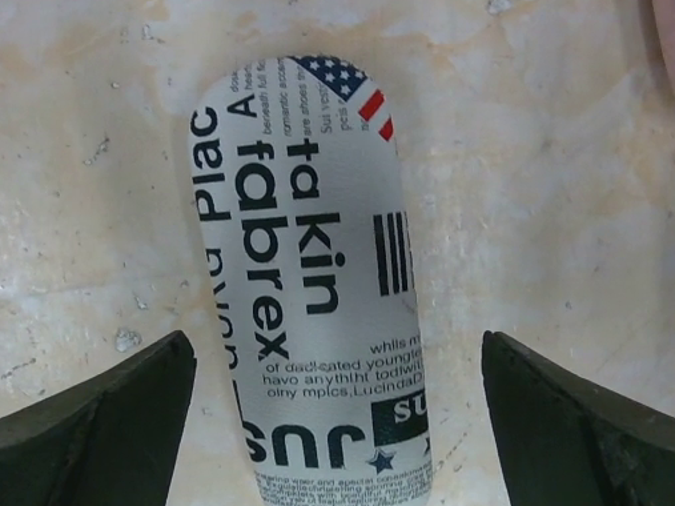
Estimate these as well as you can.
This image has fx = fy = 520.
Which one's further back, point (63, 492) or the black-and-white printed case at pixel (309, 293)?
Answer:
the black-and-white printed case at pixel (309, 293)
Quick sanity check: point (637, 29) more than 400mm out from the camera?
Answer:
no
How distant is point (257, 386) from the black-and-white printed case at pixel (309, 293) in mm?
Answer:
35mm
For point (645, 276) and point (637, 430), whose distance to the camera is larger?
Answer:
point (645, 276)
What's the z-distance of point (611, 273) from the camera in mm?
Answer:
198mm
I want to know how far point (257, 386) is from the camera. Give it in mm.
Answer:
157mm
